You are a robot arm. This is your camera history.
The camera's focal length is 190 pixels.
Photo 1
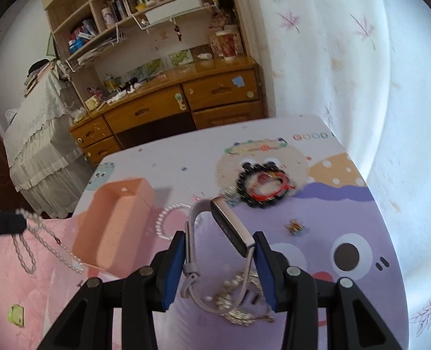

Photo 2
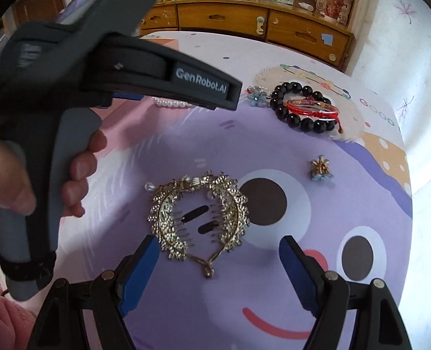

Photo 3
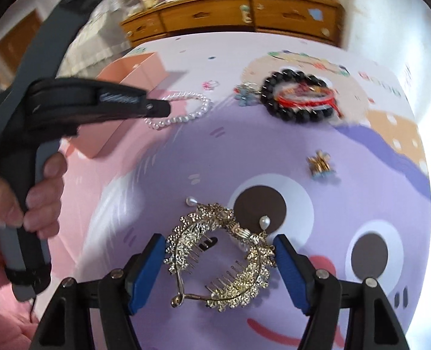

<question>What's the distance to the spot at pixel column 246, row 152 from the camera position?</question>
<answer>15.7 centimeters.</answer>
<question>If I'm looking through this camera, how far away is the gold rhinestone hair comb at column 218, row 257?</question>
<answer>12.1 centimeters.</answer>
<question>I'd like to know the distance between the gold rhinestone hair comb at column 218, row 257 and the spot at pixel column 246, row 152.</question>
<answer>8.8 centimeters.</answer>
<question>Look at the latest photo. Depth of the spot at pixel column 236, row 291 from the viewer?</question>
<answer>10.1 centimeters.</answer>
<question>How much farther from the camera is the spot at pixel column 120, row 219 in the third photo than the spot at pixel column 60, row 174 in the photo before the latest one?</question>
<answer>8.0 centimeters.</answer>
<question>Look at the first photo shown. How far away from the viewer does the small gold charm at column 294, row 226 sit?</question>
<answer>21.8 centimeters.</answer>
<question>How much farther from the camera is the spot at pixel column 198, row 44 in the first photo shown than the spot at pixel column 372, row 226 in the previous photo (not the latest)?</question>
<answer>90.7 centimeters.</answer>
